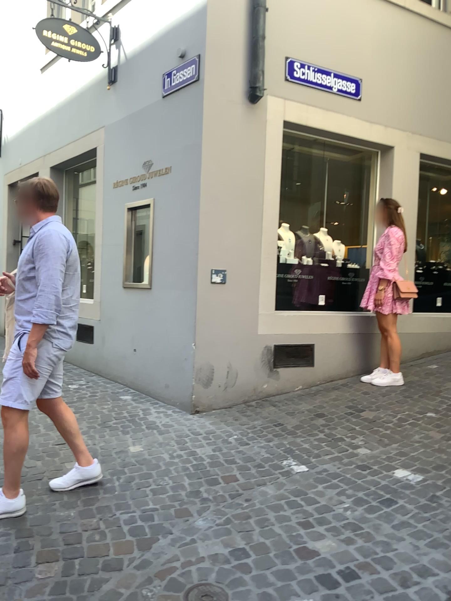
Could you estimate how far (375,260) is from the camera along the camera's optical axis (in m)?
4.60

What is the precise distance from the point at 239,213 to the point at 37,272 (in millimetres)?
2190

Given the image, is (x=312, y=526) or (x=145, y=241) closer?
(x=312, y=526)

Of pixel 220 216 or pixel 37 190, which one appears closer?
pixel 37 190

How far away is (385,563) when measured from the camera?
6.89ft

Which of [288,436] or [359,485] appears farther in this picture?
[288,436]

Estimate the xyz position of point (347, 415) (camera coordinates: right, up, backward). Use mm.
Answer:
(963, -928, -3965)

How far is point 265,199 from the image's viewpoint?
14.4ft

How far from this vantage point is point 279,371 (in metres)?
4.55

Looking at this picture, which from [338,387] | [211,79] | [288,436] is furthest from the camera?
[338,387]

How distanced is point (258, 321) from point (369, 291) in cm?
109

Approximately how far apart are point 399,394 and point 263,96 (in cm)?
285

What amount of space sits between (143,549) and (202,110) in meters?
3.22

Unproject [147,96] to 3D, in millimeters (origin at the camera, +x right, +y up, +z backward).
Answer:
(-763, 1970, -4855)

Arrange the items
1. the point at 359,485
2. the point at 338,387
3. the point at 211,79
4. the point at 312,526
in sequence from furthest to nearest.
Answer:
the point at 338,387 → the point at 211,79 → the point at 359,485 → the point at 312,526

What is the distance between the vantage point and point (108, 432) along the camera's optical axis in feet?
12.1

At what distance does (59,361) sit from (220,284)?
1.89m

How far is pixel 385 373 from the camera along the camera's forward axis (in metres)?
4.70

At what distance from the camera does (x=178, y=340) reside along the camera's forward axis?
430 cm

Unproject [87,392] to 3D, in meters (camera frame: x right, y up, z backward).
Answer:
(-1.33, -0.89, -4.76)

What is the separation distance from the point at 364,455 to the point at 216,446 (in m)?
0.99

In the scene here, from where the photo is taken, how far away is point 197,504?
2.65 meters

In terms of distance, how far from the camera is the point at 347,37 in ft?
15.8
